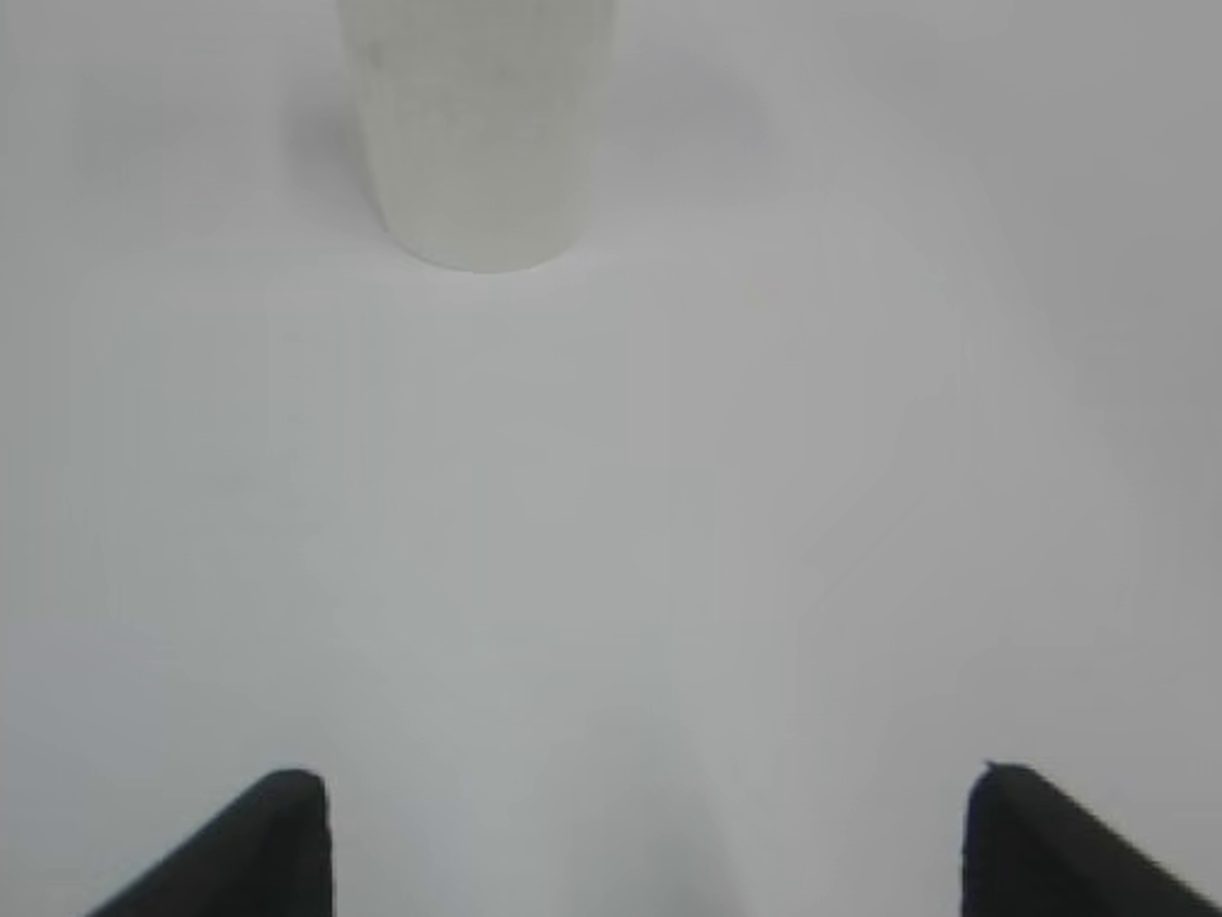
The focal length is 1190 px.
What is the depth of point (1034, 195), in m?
0.320
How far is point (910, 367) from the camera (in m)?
0.271
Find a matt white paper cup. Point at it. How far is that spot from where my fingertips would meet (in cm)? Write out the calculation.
Where the fingertips would meet: at (650, 857), depth ≈ 12.0 cm
Matt white paper cup: at (478, 90), depth ≈ 25.1 cm
Forward = object depth - fingertip depth = 25.1 - 12.0 = 13.1 cm
Right of the fingertips ≈ -3.3 cm
Down from the fingertips ≈ -12.6 cm
Distance = √(forward² + right² + down²) = √(13.1² + (-3.3)² + (-12.6)²) = 18.5 cm
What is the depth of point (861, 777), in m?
0.201
